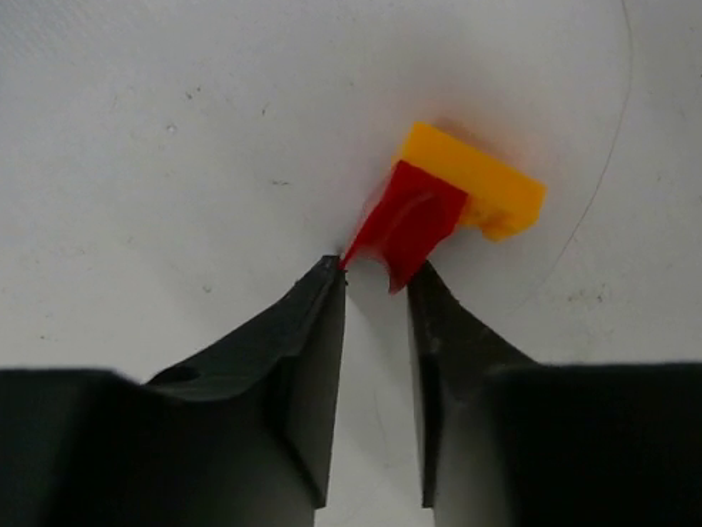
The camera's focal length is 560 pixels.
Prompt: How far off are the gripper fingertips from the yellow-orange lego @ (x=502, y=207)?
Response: 4.3 cm

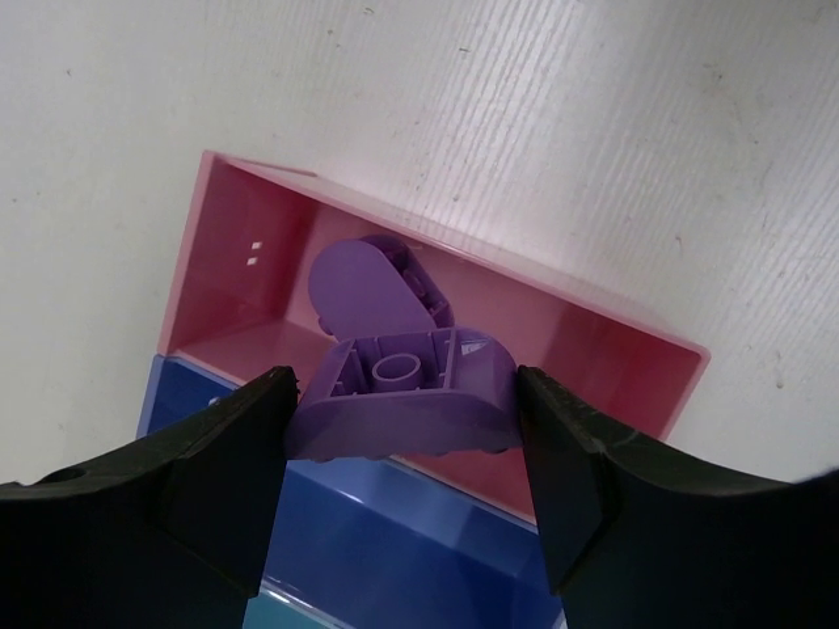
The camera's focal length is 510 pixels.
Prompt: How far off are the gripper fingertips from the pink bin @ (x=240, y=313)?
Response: 10.0 cm

